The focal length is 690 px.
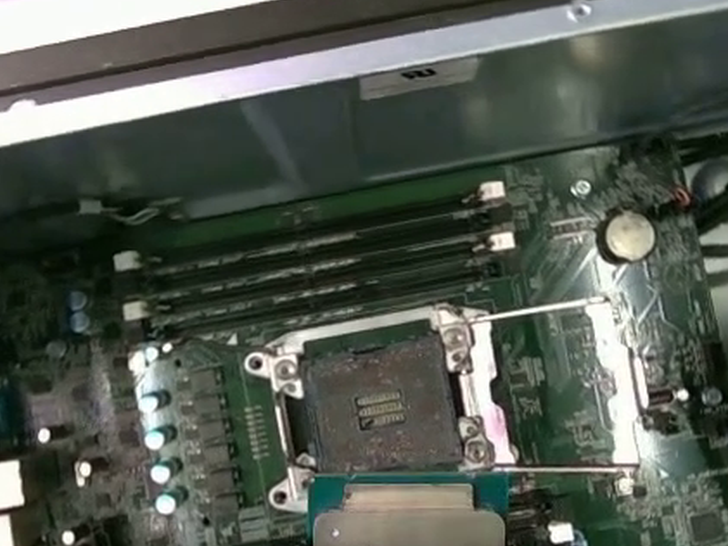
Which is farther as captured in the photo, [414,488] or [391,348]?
[391,348]

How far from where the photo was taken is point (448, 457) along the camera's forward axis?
27.2cm

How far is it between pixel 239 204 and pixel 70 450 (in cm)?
12.4

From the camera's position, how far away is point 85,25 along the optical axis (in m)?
0.314

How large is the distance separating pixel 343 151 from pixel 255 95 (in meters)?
0.093

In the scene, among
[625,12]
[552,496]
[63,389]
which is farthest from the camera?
[63,389]

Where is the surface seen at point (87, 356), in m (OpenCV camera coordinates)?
(-0.115, 0.035, 0.284)

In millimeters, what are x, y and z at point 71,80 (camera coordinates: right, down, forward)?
(-59, -39, 140)

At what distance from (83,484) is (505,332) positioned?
184mm

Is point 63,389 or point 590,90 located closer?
point 590,90

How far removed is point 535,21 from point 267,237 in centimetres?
16.8

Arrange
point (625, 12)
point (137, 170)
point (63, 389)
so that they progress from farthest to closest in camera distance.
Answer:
1. point (63, 389)
2. point (137, 170)
3. point (625, 12)

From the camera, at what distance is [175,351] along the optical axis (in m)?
0.283

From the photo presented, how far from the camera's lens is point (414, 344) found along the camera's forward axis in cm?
27.8

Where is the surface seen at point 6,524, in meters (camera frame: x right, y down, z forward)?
(-0.134, 0.094, 0.252)

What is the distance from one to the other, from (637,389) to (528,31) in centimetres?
18.7

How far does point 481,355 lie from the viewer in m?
0.275

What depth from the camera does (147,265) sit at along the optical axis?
279mm

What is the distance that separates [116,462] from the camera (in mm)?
280

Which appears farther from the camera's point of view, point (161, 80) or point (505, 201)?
point (505, 201)

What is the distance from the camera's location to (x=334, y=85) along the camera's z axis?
144 millimetres

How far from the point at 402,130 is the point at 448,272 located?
7.7 centimetres

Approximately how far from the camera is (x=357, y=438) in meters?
0.276
